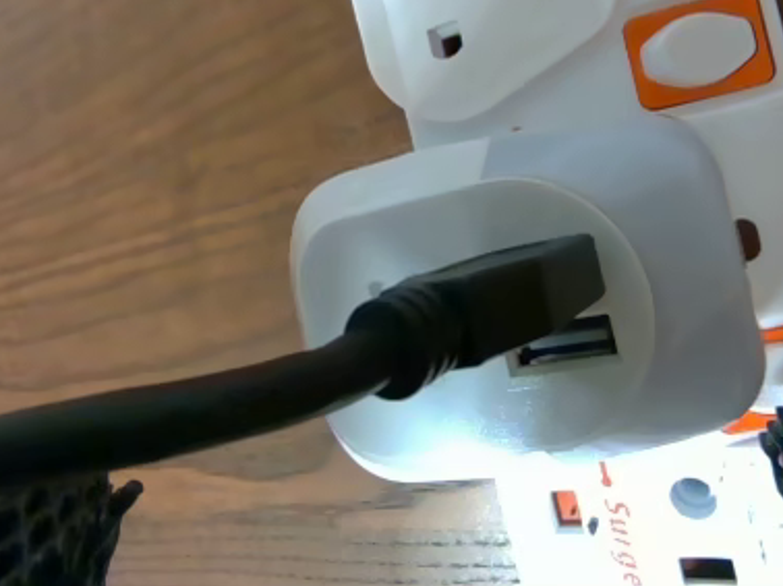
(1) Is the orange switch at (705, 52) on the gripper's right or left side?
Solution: Right
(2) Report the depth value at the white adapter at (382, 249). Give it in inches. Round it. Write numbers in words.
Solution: Four inches
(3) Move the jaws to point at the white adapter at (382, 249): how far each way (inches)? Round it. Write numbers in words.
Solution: Zero inches left, one inch up
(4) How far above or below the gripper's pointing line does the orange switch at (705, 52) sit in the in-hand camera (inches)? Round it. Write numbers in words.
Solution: Two inches up
